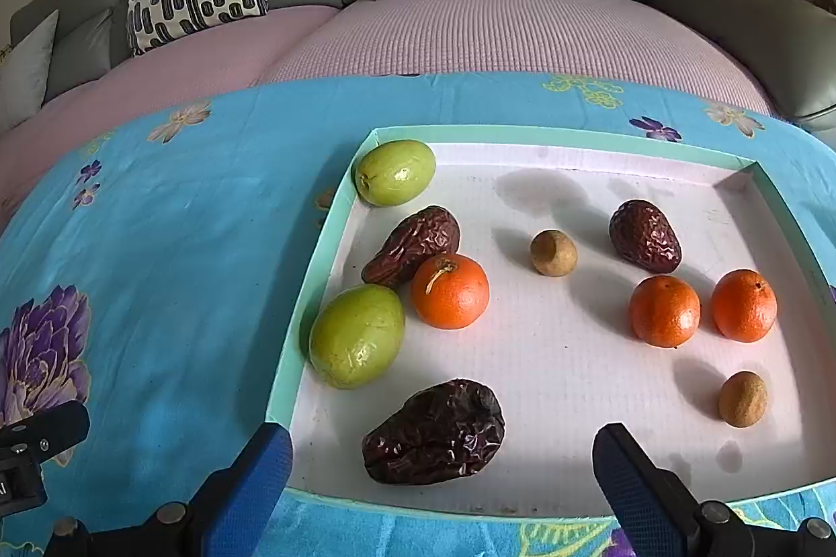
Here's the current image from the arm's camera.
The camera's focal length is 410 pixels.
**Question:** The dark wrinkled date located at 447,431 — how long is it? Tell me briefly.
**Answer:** 2 inches.

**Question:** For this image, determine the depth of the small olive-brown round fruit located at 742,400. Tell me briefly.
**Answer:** Roughly 6 inches from the viewpoint.

